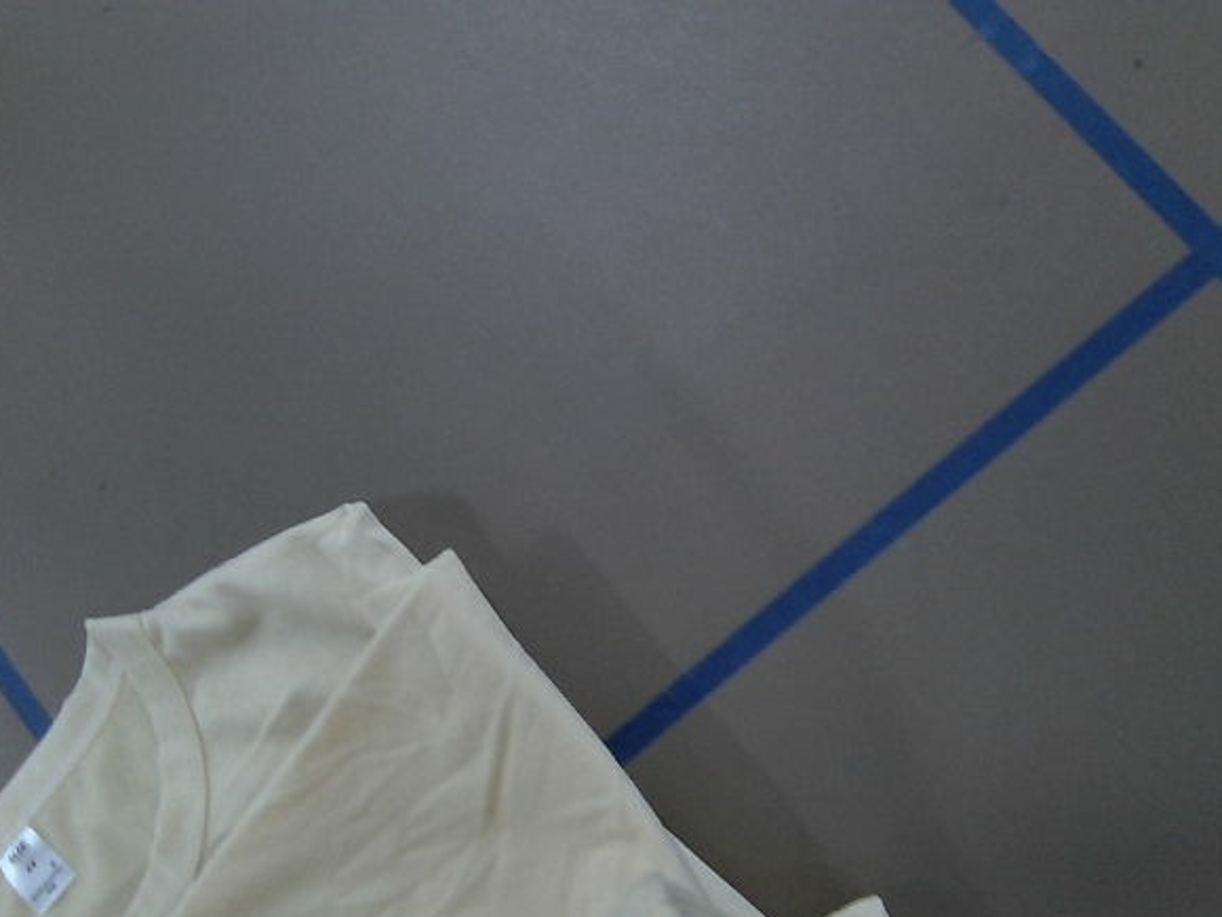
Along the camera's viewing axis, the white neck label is 345 millimeters out.
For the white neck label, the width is 26 millimeters.
